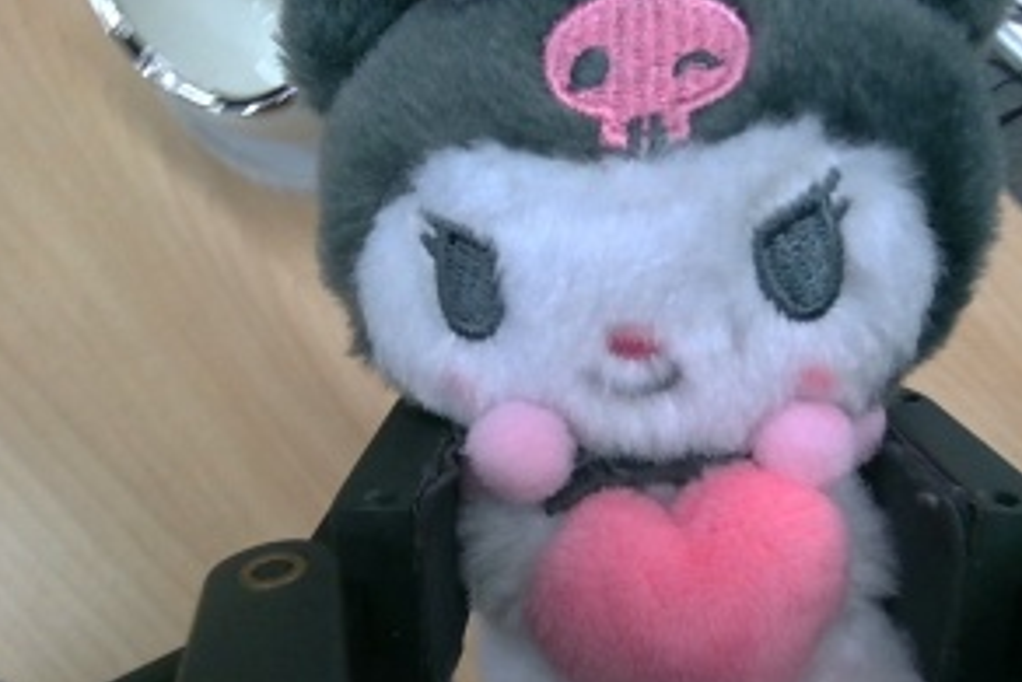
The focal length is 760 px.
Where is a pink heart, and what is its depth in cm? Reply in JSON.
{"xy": [687, 592], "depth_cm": 6.9}
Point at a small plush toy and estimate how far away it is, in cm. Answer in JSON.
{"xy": [659, 176], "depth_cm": 7.1}
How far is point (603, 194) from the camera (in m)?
0.071
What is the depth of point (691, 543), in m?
0.072
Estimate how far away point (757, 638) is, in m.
0.068
